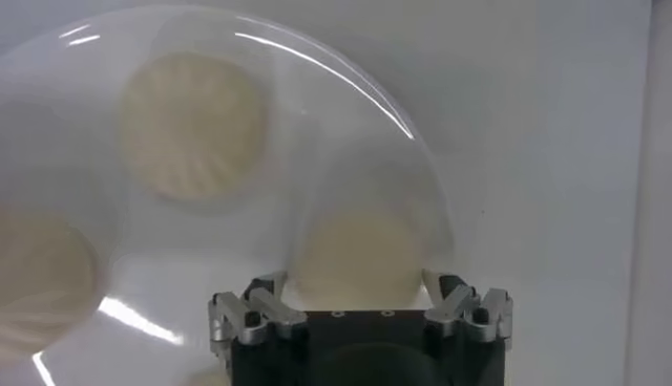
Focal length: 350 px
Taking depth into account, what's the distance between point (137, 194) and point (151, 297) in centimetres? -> 6.4
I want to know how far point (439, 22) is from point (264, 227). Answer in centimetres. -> 19.4
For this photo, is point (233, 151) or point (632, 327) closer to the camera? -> point (233, 151)
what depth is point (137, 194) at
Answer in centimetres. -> 20.9
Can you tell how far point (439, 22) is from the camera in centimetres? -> 25.2
